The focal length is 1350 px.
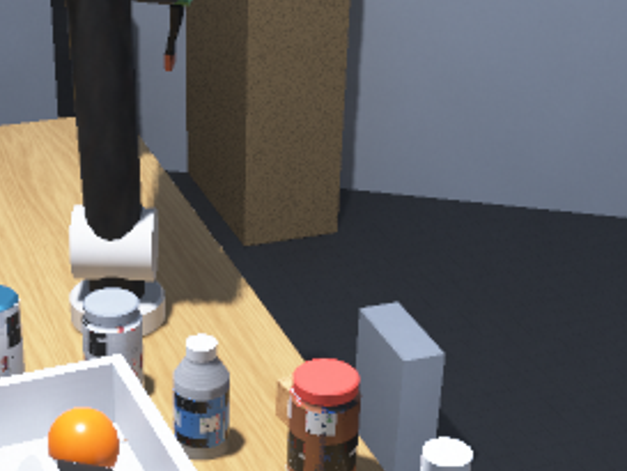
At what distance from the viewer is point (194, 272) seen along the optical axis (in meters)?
1.651

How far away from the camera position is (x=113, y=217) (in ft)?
4.727

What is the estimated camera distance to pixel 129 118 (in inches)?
54.56

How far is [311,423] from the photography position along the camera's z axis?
1.226 metres

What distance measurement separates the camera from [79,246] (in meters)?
1.458

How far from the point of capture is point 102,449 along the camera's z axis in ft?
3.913

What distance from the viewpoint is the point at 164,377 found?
4.707 feet

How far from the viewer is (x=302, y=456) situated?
4.090ft

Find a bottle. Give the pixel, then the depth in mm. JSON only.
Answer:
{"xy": [200, 400], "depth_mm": 1272}
